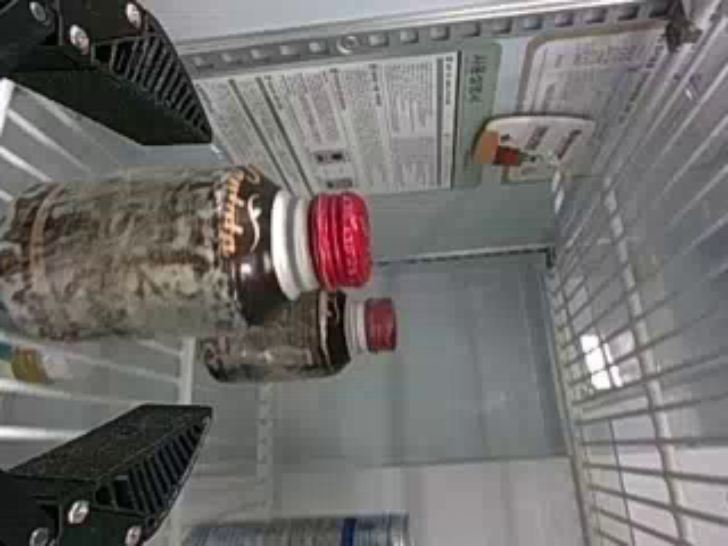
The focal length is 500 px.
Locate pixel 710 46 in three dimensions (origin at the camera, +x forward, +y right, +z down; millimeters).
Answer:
(188, 139, -91)

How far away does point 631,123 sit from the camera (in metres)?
0.269

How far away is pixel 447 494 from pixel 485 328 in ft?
0.512

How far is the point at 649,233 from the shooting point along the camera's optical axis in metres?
0.268

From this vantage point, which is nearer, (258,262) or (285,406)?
(258,262)

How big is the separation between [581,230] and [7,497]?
370 mm

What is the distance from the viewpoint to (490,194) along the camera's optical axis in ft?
1.201

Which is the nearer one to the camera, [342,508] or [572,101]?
[572,101]

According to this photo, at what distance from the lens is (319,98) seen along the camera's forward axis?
0.873ft

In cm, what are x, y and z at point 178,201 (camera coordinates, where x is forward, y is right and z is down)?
(17.1, -6.3, -2.4)

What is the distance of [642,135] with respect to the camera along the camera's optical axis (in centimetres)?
25.8

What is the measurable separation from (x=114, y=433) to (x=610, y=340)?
0.961 feet

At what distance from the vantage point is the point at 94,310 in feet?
0.579

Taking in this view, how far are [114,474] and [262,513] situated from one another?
0.348 m

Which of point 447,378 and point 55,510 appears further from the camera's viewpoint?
point 447,378

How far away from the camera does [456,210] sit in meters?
0.390

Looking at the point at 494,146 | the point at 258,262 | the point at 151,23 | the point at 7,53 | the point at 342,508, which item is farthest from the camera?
the point at 342,508

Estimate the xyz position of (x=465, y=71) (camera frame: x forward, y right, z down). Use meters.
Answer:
(0.249, 0.052, -0.103)

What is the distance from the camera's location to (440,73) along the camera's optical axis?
25.0cm

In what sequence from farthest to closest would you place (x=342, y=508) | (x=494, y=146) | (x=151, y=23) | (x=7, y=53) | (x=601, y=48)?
(x=342, y=508) > (x=494, y=146) > (x=601, y=48) > (x=151, y=23) > (x=7, y=53)

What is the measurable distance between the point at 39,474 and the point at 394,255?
0.376 m

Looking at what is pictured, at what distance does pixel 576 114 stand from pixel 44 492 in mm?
293

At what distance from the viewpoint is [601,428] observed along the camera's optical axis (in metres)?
0.368
